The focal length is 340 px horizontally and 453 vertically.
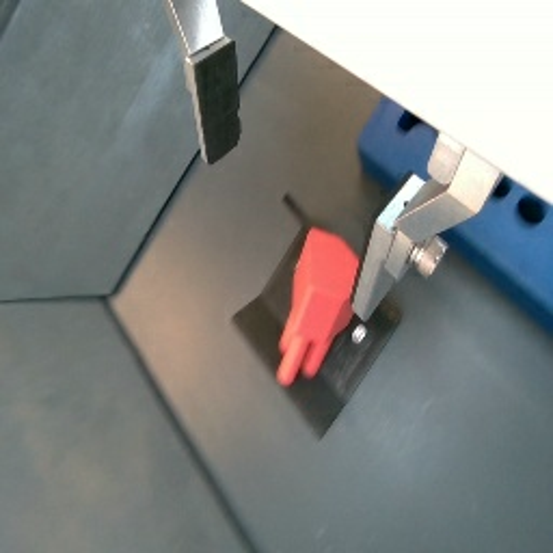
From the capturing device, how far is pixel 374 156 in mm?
292

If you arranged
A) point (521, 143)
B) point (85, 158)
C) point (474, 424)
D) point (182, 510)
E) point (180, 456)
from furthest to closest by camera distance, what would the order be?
point (85, 158) → point (180, 456) → point (182, 510) → point (474, 424) → point (521, 143)

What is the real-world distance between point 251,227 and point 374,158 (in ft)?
0.481

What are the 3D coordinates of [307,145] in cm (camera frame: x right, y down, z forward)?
(4.1, -10.7, 36.8)

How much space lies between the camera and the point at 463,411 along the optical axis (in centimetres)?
29.0

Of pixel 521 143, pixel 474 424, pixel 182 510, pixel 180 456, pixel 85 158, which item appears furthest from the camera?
pixel 85 158

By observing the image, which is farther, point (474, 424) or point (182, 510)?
point (182, 510)

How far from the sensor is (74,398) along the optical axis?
14.43 inches

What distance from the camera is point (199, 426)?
0.374 meters

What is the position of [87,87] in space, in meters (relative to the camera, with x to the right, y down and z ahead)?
(-0.201, -0.156, 0.367)

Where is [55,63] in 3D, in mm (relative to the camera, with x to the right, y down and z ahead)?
(-229, -170, 355)

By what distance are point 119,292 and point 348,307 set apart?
31.1 centimetres

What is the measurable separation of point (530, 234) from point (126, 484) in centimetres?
39.2

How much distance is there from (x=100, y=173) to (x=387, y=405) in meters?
0.366

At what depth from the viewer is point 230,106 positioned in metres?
0.151

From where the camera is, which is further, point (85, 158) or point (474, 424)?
point (85, 158)

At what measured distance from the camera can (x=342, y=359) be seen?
0.323 metres

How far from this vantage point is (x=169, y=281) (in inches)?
16.16

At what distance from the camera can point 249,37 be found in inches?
15.33

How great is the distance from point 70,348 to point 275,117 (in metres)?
0.315

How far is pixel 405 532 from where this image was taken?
294mm

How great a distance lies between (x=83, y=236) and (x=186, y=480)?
0.814 feet

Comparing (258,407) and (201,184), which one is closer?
(258,407)
